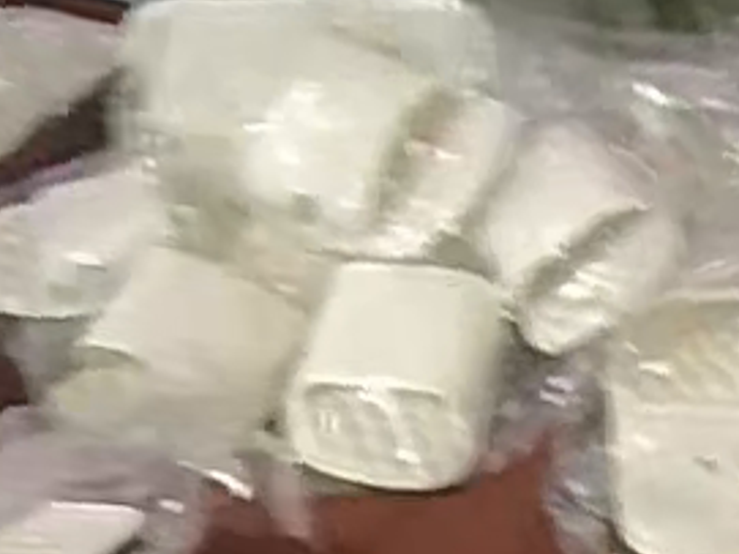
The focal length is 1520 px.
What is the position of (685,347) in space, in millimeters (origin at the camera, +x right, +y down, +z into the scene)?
(165, 37, 785)

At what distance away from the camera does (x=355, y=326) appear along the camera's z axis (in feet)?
2.90

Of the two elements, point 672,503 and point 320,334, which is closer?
point 672,503

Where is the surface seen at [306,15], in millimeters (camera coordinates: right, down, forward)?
(-36, -156, 929)

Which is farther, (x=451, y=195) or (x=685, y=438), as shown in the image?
(x=451, y=195)

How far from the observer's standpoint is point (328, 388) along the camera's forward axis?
827 mm

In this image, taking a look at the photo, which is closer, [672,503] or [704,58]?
[672,503]

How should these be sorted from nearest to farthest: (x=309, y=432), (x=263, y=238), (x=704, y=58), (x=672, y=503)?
(x=672, y=503), (x=309, y=432), (x=263, y=238), (x=704, y=58)

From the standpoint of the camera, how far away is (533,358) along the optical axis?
815 millimetres

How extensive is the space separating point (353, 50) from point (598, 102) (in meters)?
0.15

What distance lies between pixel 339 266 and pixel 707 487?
250mm

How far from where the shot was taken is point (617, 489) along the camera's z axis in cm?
74.6

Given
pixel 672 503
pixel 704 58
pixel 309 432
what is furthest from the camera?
pixel 704 58

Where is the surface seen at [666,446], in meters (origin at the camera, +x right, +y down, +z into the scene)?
(0.150, 0.086, 0.760)

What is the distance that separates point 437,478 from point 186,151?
26.3cm

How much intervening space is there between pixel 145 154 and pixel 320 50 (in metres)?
0.12

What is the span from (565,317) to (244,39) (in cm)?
33.3

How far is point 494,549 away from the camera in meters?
0.75

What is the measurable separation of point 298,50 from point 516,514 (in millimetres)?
338

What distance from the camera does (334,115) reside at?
3.085ft

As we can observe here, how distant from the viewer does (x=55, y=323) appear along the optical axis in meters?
0.90

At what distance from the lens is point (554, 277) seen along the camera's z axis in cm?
81.8

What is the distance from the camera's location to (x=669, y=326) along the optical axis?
0.79m
